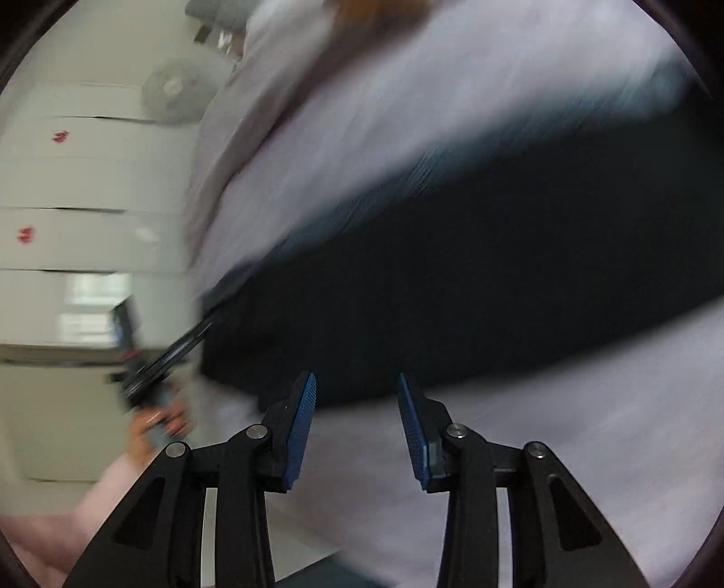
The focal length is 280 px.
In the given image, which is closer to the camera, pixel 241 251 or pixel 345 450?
pixel 345 450

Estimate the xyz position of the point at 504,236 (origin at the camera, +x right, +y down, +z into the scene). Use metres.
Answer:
(0.077, -0.036, 0.127)

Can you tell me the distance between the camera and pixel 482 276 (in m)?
0.137

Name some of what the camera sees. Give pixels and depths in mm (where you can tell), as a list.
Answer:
- pink sleeve [75, 537]
- sheet [566, 430]: 96 mm
- round fan [174, 93]
- pants [475, 281]: 140 mm

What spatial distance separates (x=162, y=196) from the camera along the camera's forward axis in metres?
1.237

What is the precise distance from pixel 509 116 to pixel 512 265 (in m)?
0.089

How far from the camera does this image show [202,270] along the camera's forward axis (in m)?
0.521

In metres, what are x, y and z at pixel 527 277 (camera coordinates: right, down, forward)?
(0.084, -0.014, 0.119)

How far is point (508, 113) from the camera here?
0.113m

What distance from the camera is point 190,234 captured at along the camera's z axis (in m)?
0.525

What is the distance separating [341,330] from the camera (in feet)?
0.706

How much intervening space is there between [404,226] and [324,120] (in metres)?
0.162

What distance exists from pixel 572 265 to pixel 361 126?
0.608 feet

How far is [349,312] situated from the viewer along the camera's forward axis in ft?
0.687

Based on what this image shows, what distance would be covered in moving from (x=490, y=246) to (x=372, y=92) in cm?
16.8

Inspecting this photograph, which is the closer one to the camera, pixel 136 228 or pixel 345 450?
pixel 345 450

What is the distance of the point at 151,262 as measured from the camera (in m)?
1.228

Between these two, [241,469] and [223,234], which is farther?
[223,234]
